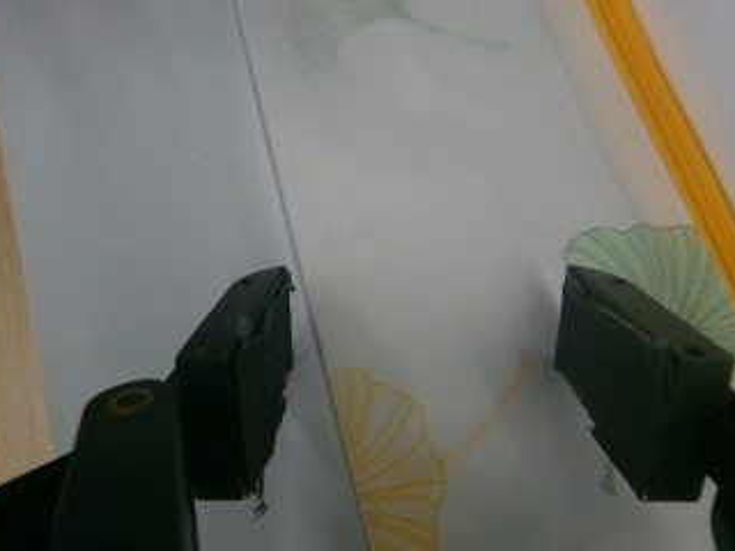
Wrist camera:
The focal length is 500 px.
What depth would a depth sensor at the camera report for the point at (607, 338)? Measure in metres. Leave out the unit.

0.072

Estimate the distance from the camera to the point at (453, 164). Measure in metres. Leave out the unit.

0.122

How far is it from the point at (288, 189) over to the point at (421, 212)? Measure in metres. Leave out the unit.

0.032

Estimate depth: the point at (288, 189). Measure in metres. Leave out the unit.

0.120

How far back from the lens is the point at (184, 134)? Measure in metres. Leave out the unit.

0.125

